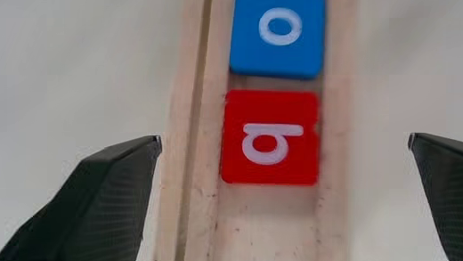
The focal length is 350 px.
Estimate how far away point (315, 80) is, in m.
0.131
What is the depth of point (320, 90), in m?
0.130
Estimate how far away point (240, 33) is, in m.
0.127
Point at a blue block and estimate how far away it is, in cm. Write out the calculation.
Location: (278, 30)
Opposite edges: (232, 27), (323, 34)
Size in pixels = sqrt((323 - 232)**2 + (34 - 27)**2) = 91 px
Physical size ~ 3.3 cm
Depth = focal length * physical size / size in pixels = 350 * 3.3 / 91 = 12.7 cm
